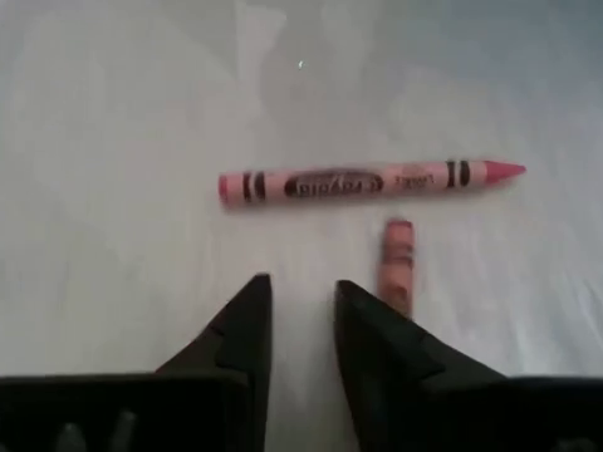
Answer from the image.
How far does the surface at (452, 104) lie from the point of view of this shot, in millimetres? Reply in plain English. The depth of the surface at (452, 104) is 145mm.
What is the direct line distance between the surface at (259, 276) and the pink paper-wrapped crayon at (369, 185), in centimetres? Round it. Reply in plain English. A straight line from the surface at (259, 276) to the pink paper-wrapped crayon at (369, 185) would be 4cm long.
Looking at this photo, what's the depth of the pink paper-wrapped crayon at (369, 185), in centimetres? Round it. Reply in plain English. The pink paper-wrapped crayon at (369, 185) lies at roughly 12cm from the camera.
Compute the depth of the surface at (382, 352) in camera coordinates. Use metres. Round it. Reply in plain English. The z-distance from the camera to the surface at (382, 352) is 0.08m.
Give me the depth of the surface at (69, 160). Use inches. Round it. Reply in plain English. The distance from the camera to the surface at (69, 160) is 5in.
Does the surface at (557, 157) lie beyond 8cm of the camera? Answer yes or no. yes
